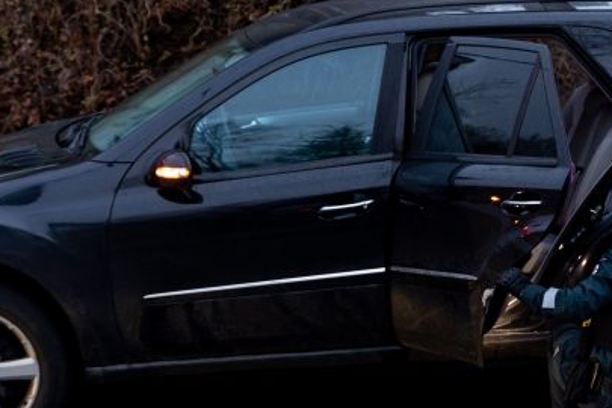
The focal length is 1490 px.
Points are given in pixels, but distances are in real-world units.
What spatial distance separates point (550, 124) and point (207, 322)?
4.87 feet

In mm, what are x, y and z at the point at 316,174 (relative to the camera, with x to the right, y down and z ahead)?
(40, -111, 5597)

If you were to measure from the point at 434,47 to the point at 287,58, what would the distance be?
1.87 ft

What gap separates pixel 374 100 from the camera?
569 cm

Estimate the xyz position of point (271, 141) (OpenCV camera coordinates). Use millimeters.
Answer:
(-132, -239, 5672)

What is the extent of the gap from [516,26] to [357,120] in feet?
2.34

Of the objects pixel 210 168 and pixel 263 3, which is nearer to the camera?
pixel 210 168

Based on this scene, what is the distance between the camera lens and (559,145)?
553cm

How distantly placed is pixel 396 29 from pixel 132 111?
47.1 inches

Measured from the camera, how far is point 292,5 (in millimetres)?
9816

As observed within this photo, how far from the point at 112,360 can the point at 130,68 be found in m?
4.44

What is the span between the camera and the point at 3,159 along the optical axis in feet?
19.8

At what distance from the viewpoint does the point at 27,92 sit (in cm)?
971

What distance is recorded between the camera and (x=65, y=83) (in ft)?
31.6

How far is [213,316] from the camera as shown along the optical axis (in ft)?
18.4

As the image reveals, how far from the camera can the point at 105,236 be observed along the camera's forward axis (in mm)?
5547

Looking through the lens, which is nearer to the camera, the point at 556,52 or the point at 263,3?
the point at 556,52

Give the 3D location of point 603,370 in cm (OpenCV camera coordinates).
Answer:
(104, 58, 516)

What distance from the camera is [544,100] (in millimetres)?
5574

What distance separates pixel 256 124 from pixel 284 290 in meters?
0.64
